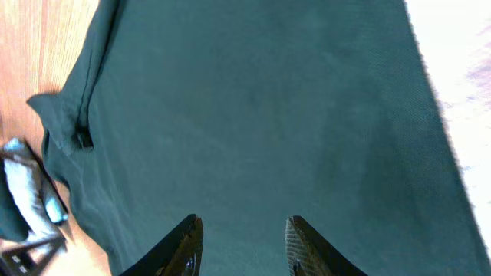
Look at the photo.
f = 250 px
Input: Are the gripper and the black fabric at pixel x=246, y=106 aligned to within 1 inch?
Output: Yep.
Input: Robot self-check: advance 2 inches in gripper direction; still short of the black fabric at pixel x=246, y=106?
Output: Yep.
